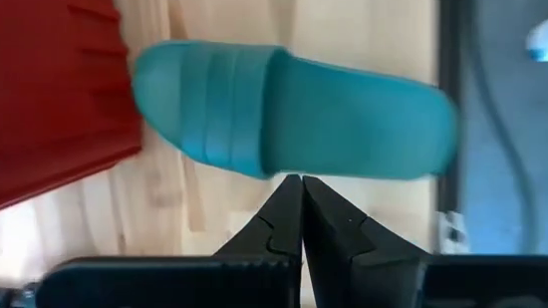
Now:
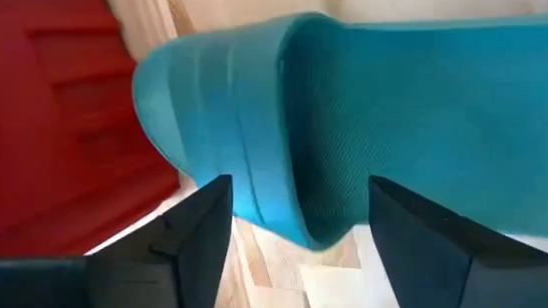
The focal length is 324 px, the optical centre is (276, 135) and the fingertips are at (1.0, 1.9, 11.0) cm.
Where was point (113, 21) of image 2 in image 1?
[115, 12]
